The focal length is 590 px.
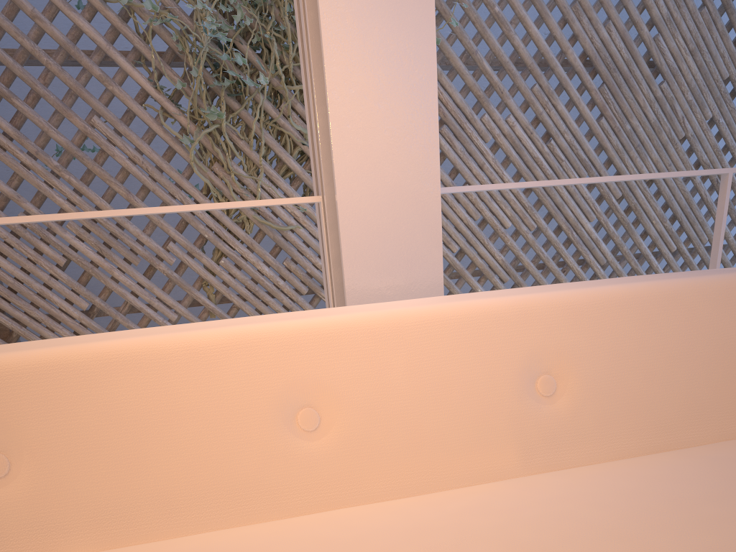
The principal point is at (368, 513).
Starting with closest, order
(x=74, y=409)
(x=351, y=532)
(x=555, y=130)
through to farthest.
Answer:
(x=351, y=532)
(x=74, y=409)
(x=555, y=130)

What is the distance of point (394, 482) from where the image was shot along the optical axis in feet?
1.68

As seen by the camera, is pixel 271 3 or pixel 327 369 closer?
pixel 327 369

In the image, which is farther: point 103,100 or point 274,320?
point 103,100

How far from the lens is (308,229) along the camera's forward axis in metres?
2.26

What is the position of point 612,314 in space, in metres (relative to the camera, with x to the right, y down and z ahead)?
(0.23, -0.19, 0.55)

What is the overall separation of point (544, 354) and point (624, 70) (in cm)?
276

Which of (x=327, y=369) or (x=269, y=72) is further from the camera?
(x=269, y=72)

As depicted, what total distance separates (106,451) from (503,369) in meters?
0.34

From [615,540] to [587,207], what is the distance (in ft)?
9.11

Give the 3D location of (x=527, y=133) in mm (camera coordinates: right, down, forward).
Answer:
(658, -1574, 2446)

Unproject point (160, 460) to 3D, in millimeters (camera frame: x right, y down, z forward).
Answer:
(-165, -43, 471)

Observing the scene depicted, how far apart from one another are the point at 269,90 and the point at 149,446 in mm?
2171

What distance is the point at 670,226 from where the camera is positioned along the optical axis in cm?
283

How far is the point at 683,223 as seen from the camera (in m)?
2.85

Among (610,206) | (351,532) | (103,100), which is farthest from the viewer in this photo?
(610,206)

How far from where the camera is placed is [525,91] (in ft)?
7.79

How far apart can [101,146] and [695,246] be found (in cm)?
270

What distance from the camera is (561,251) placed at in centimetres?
268

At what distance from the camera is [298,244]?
227cm

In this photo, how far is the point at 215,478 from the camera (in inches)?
18.9

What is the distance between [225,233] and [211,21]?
2.02 ft

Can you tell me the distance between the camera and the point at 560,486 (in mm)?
481
